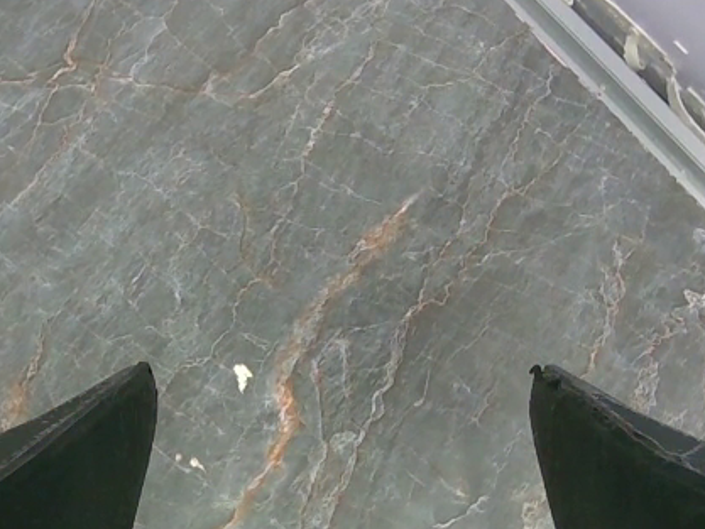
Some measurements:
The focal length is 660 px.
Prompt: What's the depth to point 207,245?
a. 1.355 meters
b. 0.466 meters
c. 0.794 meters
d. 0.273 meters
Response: d. 0.273 meters

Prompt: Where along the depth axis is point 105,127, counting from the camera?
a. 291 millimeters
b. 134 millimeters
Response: a. 291 millimeters

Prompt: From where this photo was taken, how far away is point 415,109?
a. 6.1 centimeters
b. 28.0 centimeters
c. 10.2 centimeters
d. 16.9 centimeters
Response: b. 28.0 centimeters

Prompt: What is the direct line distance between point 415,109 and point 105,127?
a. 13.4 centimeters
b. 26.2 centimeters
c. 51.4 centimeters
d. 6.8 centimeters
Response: a. 13.4 centimeters

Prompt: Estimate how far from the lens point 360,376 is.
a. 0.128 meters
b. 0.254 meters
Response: b. 0.254 meters

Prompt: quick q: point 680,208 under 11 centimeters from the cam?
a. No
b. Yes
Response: a. No

